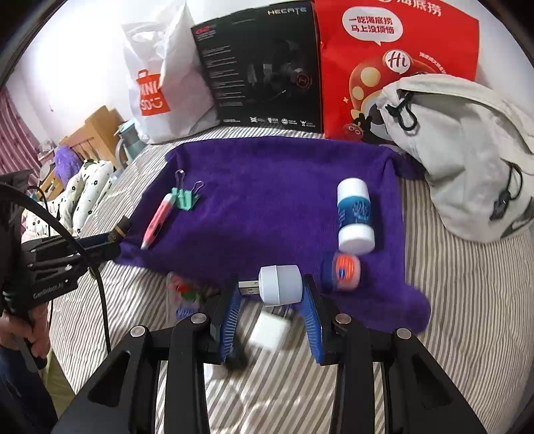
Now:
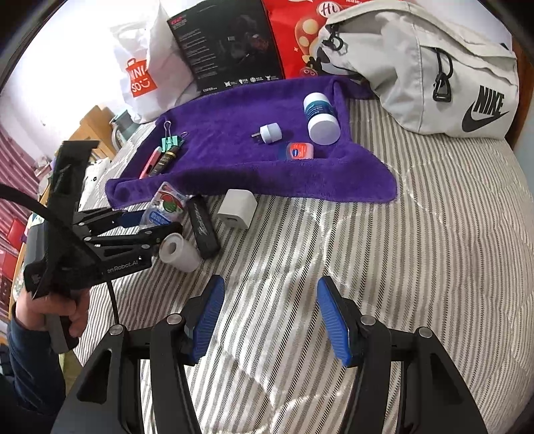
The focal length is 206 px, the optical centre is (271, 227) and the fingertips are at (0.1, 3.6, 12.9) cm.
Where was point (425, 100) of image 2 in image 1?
[480, 214]
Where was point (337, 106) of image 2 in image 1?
[384, 196]
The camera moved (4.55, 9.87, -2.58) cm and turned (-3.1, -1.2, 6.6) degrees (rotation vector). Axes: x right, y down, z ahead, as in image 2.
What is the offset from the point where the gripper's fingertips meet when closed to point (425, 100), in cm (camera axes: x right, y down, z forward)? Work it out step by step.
Same point in image 1: (480, 214)
Lens distortion: too large to triangulate
Estimated depth ≈ 15.1 cm
Right of the camera ≈ 17.7 cm
Down from the camera ≈ -14.6 cm
Offset = (right, down, depth) − fingertips = (17.7, -14.6, 15.1) − (0.1, 3.6, 12.9) = (17.6, -18.2, 2.2) cm
Would the fingertips close on that exact spot? no
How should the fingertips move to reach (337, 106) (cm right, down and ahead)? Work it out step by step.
Same point in image 1: (384, 196)
Lens distortion: too large to triangulate
Estimated depth ≈ 21.0 cm
Right of the camera ≈ 8.1 cm
Down from the camera ≈ -14.8 cm
Offset = (right, down, depth) − fingertips = (8.1, -14.8, 21.0) − (0.1, 3.6, 12.9) = (8.0, -18.4, 8.1) cm
Would the fingertips close on that exact spot? no
